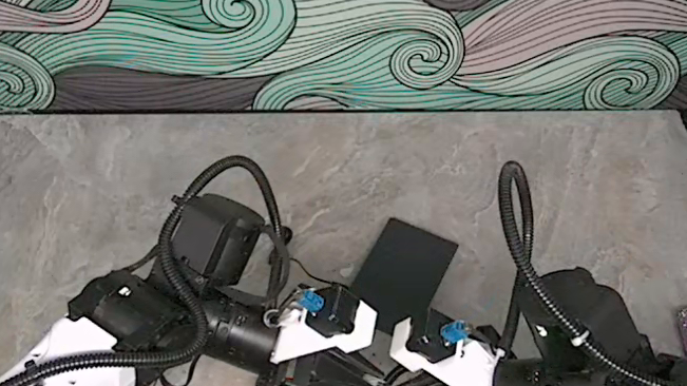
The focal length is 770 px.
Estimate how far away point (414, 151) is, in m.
1.21
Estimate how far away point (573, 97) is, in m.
1.28
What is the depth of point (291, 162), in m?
1.19
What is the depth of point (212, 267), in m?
0.61
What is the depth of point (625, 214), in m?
1.13
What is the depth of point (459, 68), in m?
1.24
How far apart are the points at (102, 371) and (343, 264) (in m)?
0.58
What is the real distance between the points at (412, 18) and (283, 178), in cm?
31.2
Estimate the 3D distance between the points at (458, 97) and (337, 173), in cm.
25.6
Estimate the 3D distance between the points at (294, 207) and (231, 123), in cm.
20.0
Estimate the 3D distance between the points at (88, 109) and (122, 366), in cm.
83.9
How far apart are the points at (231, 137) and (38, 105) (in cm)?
33.5
